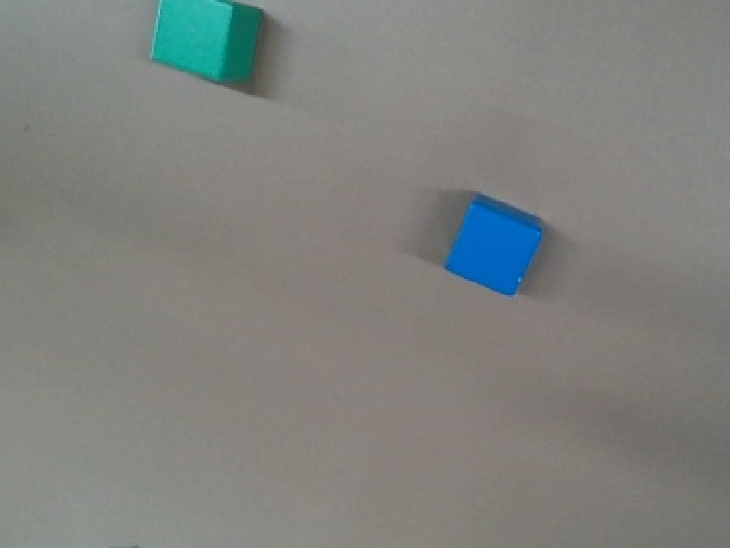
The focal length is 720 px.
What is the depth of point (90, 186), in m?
0.55
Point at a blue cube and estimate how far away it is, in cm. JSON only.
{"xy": [498, 240], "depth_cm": 46.7}
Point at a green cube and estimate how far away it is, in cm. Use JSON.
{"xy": [205, 36], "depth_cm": 44.8}
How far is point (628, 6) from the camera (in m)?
0.45
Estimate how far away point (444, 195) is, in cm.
51.0
